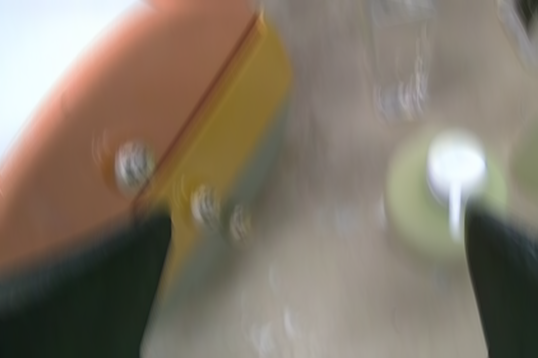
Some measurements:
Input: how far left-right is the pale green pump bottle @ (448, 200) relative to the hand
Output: 62 mm to the right
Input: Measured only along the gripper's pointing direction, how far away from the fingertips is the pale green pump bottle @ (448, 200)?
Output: 65 mm
